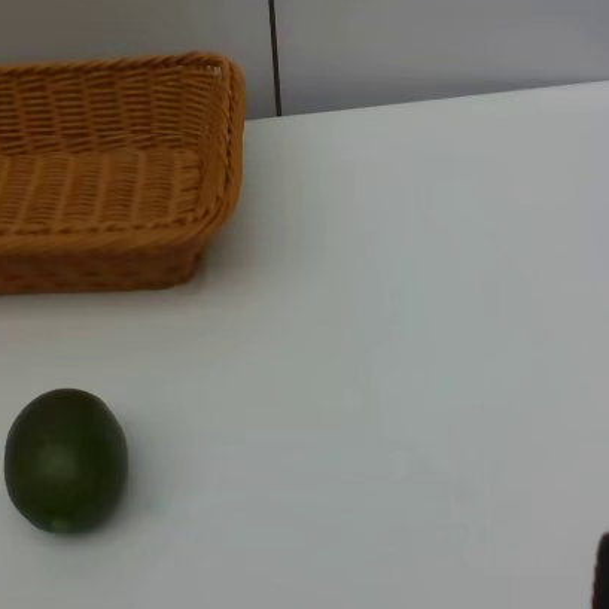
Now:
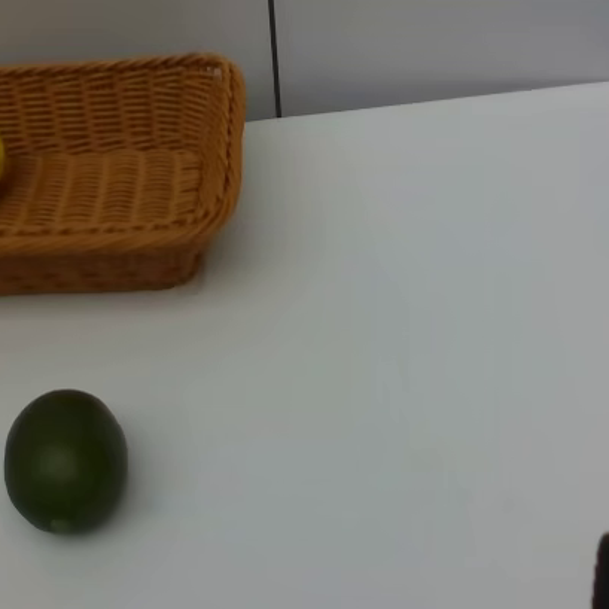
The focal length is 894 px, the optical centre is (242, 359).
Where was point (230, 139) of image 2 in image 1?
[230, 137]
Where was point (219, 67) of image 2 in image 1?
[219, 66]
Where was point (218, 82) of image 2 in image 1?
[218, 81]
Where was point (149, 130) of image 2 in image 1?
[149, 128]
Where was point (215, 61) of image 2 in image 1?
[215, 60]
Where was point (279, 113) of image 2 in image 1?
[279, 112]
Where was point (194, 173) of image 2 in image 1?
[194, 172]
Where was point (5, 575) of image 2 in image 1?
[5, 575]
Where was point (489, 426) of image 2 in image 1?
[489, 426]
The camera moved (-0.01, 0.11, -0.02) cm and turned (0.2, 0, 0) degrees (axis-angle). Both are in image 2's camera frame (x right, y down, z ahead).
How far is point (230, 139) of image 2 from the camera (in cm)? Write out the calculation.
Match in image 1: (230, 137)
Lens distortion: small
Corrected for the turn = (230, 137) rotated by (-0.2, 0, 0) degrees = (230, 140)
Disparity in y = 140 - 139 = 1 px, too small to triangulate
Estimated depth: about 54.7 cm
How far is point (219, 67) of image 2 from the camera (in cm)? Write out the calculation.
Match in image 1: (219, 66)
Lens distortion: small
Corrected for the turn = (219, 66) rotated by (-0.2, 0, 0) degrees = (219, 69)
Disparity in y = 69 - 67 = 2 px, too small to triangulate
Estimated depth: about 60.2 cm
